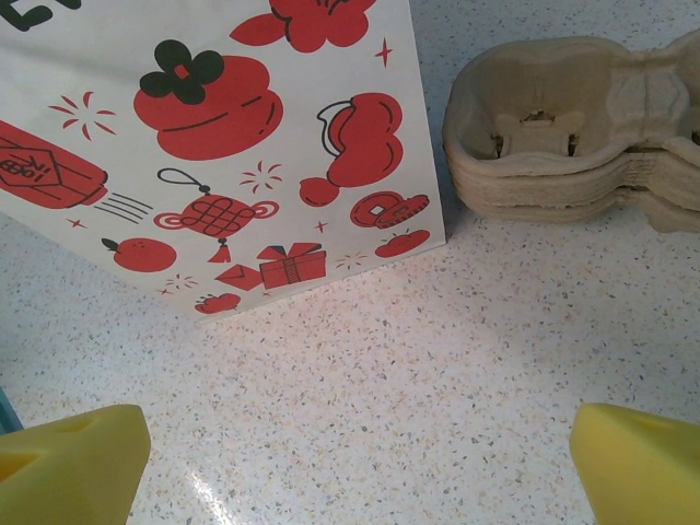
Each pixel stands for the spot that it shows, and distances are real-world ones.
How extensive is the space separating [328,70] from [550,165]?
0.418 ft

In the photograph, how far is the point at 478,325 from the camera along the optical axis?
294 millimetres

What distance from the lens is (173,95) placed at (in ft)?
0.555

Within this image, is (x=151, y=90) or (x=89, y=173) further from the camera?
(x=89, y=173)

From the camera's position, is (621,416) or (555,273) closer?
(621,416)

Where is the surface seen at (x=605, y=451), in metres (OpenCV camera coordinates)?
(0.049, 0.036, 0.082)

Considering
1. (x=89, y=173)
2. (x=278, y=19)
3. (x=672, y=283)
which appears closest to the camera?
(x=278, y=19)

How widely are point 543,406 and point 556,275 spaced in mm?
89

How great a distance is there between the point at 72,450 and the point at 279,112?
0.510ft

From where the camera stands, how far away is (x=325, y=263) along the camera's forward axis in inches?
12.20

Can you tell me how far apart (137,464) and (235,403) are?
0.238m

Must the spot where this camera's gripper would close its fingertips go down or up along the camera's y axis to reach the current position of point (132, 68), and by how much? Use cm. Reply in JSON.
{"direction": "up", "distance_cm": 10.8}

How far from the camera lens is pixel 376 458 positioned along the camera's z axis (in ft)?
0.905

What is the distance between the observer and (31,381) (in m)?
0.376

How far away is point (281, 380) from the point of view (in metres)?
0.315

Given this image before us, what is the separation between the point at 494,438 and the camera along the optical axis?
0.863 feet

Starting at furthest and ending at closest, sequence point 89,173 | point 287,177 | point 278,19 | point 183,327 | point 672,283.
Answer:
point 183,327 > point 672,283 > point 287,177 > point 89,173 > point 278,19

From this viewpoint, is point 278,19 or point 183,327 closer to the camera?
point 278,19

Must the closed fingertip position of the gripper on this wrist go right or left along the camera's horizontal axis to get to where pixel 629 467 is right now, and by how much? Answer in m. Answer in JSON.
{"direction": "right", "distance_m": 0.048}

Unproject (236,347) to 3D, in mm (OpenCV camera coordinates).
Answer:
(-90, 63, 336)

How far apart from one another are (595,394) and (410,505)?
13.1 cm

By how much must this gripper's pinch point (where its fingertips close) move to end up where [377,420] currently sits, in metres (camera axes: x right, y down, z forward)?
(0.016, 0.068, 0.192)

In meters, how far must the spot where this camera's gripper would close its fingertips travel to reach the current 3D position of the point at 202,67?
0.144

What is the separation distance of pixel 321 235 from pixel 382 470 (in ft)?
0.511

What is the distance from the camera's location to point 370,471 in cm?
27.4

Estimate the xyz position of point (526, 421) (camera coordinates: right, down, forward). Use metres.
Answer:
(0.108, 0.095, 0.262)

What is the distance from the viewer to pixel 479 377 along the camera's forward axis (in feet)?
0.917
